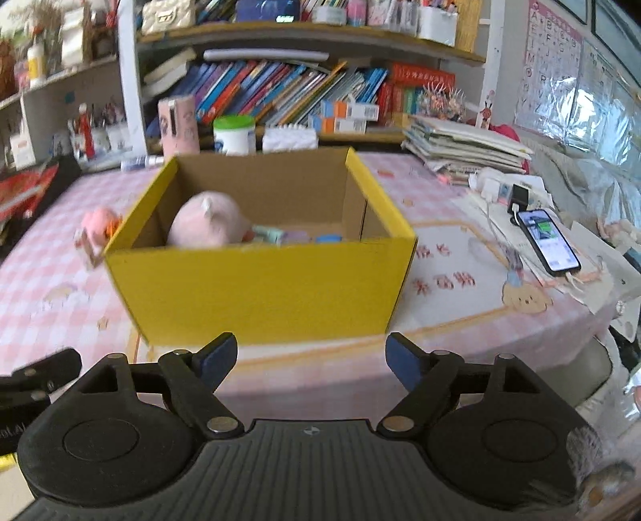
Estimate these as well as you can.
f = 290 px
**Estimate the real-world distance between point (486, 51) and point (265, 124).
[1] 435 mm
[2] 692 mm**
2

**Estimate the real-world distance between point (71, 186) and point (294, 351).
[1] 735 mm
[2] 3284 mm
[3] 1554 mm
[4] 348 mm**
1

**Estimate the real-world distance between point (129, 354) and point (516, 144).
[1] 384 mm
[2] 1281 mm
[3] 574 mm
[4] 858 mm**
4

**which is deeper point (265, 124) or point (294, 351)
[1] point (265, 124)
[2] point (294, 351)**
1

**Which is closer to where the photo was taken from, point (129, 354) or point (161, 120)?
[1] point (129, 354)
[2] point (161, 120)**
1

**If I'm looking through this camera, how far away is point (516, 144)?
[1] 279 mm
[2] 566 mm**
2

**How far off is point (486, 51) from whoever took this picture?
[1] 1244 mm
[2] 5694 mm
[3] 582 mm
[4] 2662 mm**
3

